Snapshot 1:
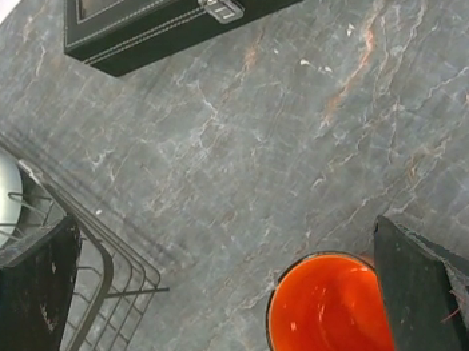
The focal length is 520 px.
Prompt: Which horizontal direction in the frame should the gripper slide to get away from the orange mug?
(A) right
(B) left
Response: B

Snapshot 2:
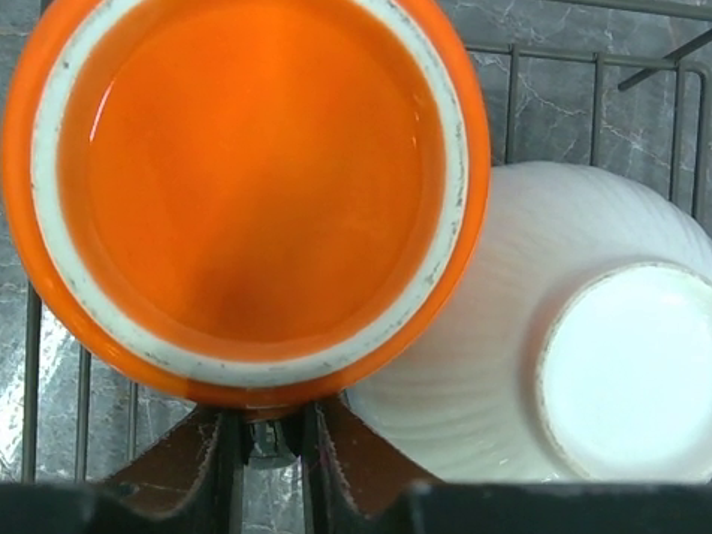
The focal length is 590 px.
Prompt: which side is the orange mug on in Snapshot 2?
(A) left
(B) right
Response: A

